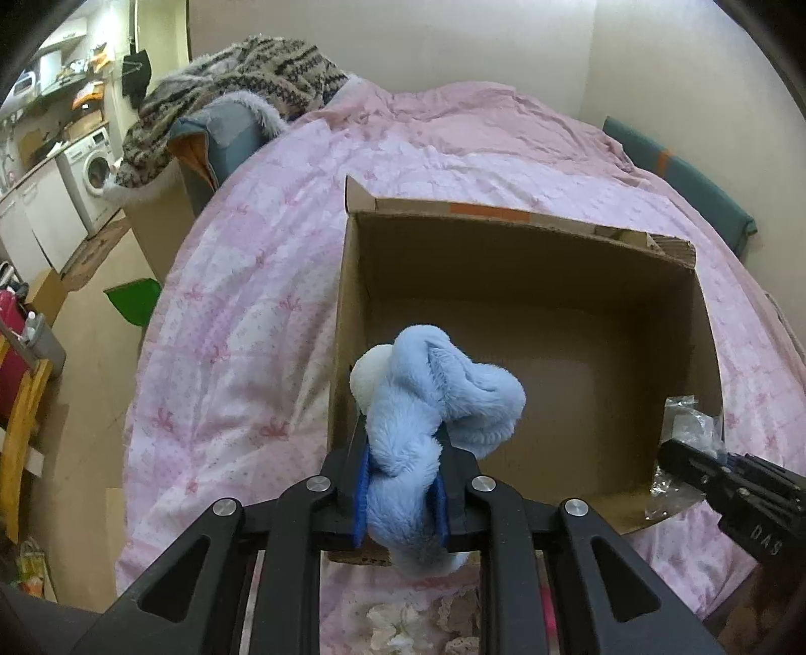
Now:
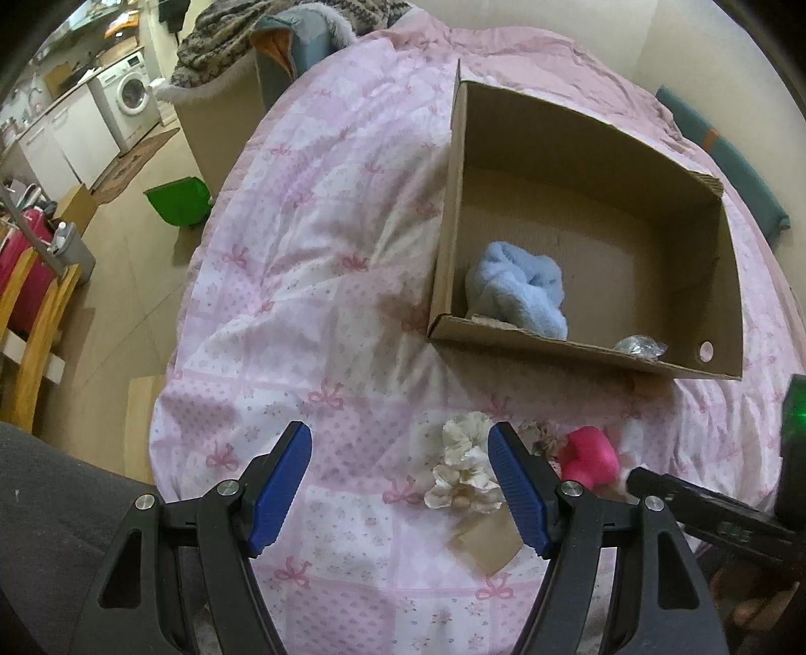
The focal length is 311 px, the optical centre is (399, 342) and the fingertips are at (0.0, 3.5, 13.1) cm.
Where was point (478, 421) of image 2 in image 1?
[401, 610]
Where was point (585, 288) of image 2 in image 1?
[537, 420]
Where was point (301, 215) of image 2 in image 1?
[218, 374]
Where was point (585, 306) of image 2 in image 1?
[538, 440]
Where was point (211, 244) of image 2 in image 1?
[138, 407]
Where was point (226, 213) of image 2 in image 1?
[148, 372]
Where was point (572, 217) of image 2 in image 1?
[514, 338]
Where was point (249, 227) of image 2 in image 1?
[170, 390]
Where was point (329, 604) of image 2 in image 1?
out of view
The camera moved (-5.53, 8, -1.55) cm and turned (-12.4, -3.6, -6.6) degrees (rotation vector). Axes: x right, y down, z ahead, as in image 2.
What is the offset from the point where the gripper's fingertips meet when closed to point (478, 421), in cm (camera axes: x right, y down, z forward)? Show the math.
Match in image 1: (401, 610)
Lens distortion: too large to triangulate
Depth by eye ≈ 18.8 cm
Right of the camera ≈ 5.0 cm
Down from the camera ≈ 5.0 cm
Offset = (right, down, depth) - fingertips = (5.0, 5.0, 18.8) - (0.0, 3.5, 13.1) = (5.0, 1.5, 5.7) cm
Between the fingers? no
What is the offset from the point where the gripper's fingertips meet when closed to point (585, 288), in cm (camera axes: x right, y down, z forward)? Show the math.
Match in image 1: (537, 420)
Lens distortion: too large to triangulate
Depth by eye ≈ 24.7 cm
Right of the camera ≈ 17.1 cm
Down from the camera ≈ -5.0 cm
Offset = (right, down, depth) - fingertips = (17.1, -5.0, 24.7) - (0.0, 3.5, 13.1) = (17.1, -8.5, 11.6) cm
Between the fingers? no
